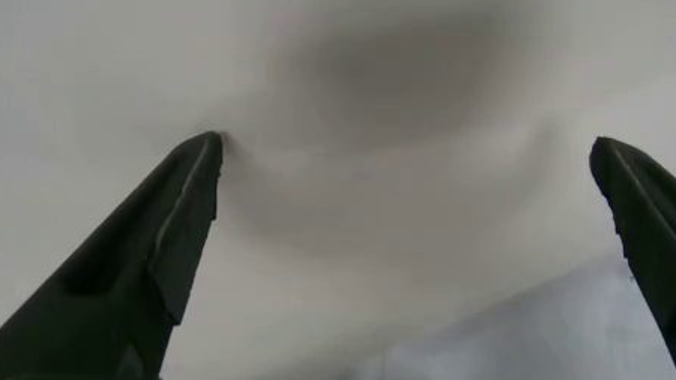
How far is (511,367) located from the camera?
0.596 metres

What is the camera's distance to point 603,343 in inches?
22.28

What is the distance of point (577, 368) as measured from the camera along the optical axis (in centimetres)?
56.8

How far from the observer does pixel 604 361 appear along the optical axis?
560mm

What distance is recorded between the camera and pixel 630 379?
1.785 feet

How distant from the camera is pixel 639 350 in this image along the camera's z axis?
550mm
